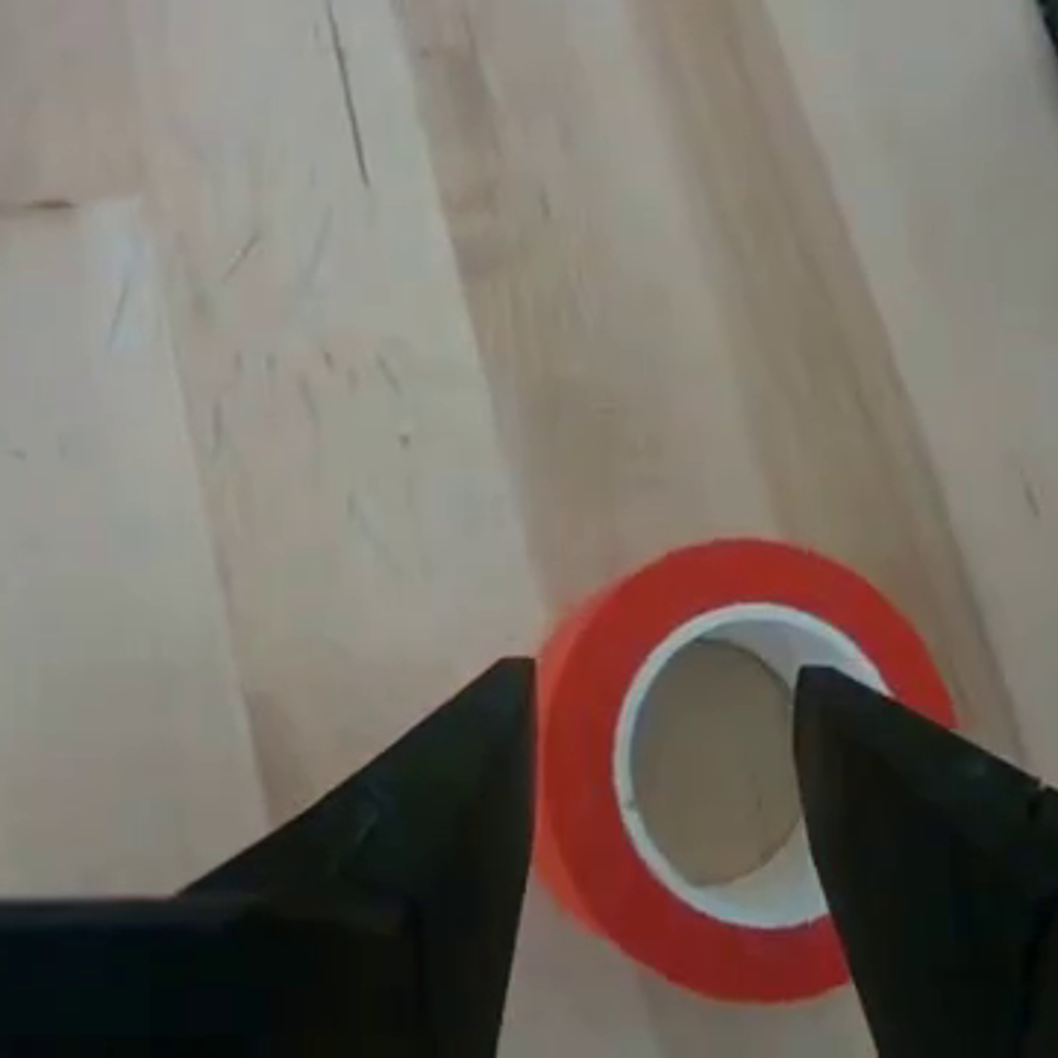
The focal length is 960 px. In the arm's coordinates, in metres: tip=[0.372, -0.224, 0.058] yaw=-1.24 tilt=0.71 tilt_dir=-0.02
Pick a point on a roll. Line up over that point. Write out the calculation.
Roll: at (736, 768)
Where the gripper would land: (623, 722)
Error right in the image ≈ 0.026 m
Error up in the image ≈ -0.004 m
Image right, in the arm's axes = (cos(yaw), sin(yaw)) = (cos(-1.24), sin(-1.24)) = (0.325, -0.946)
Image up, in the arm's axes = (-sin(yaw), cos(yaw)) = (0.946, 0.325)
Move = error right · image right + error up · image up = 0.026 · (0.325, -0.946) + (-0.004) · (0.946, 0.325) = (0.005, -0.026) m
New position = tip + move = (0.372, -0.224) + (0.005, -0.026) = (0.377, -0.250) m
Length of the move = √(0.005² + (-0.026)²) = 0.026 m
Lined up already (within 0.02 m)? 0.026 ≥ 0.02, so no
